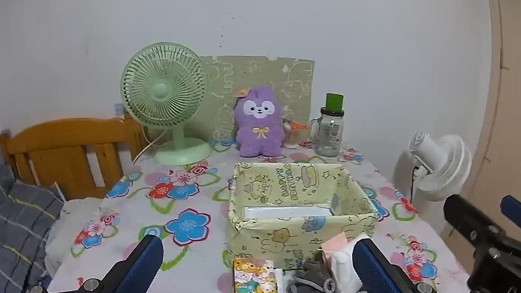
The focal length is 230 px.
Which side of the purple plush would I tap, left or right as seen in the image, to move it farther from the green fan?
Left
If you numbered the purple plush and the green fan from right to left, which would get number 1: the purple plush or the green fan?
The purple plush
